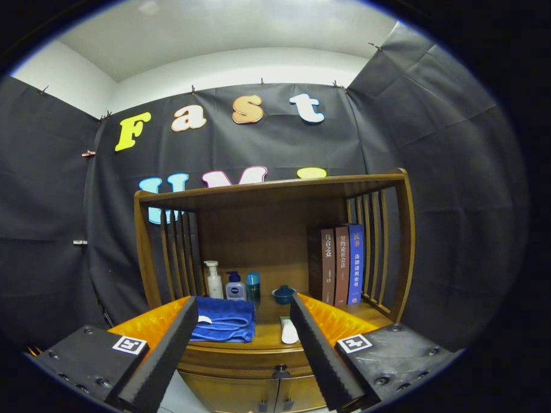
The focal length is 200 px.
Q: Could you estimate how far the folded blue towel @ 224,319 is from the camera? Roughly is fine.
A: 36 centimetres
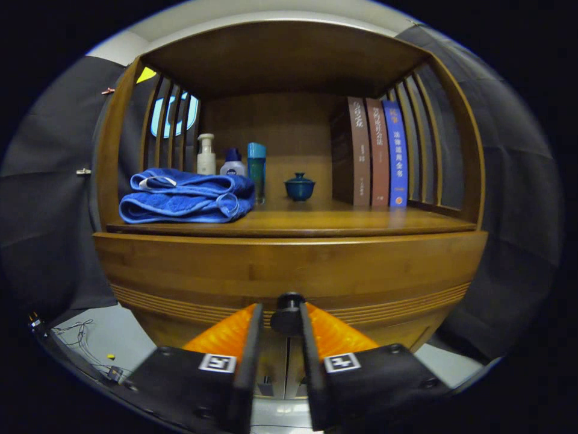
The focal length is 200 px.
Q: Could you estimate how far the teal tumbler @ 256,172 is from the camera? Roughly is fine.
A: 39 centimetres
